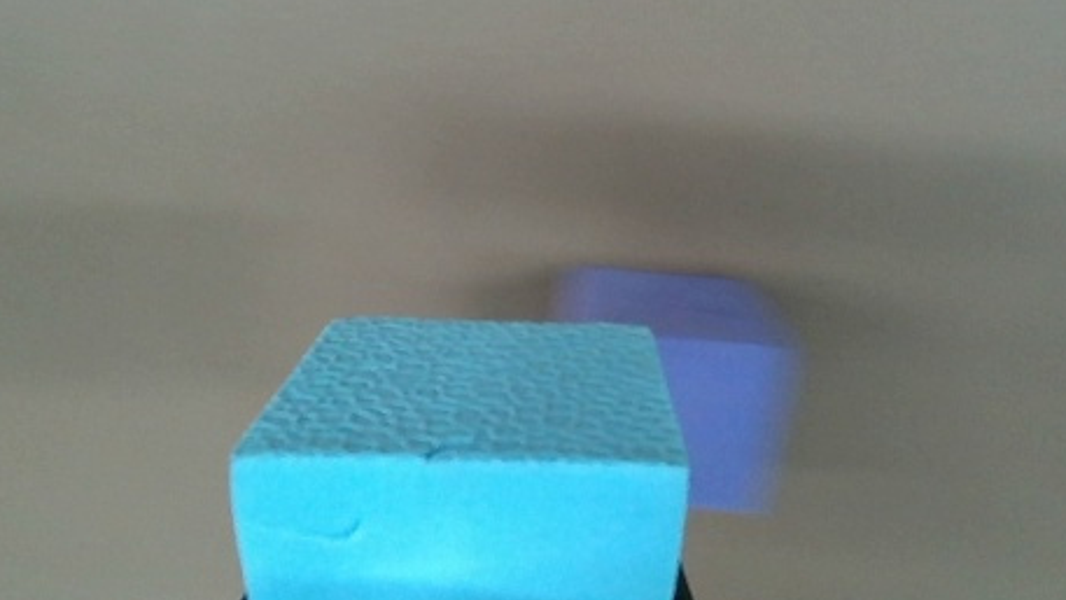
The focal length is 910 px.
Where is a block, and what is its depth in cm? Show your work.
Position in the image: (463, 489)
Opposite edges: (241, 560), (677, 560)
Apparent size = 677 - 241 = 436 px
Actual size ≈ 5.5 cm
Depth = focal length × actual size / apparent size = 910 × 5.5 / 436 = 11.5 cm
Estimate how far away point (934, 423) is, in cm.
35.2
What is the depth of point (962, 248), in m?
0.33
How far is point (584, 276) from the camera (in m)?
0.33
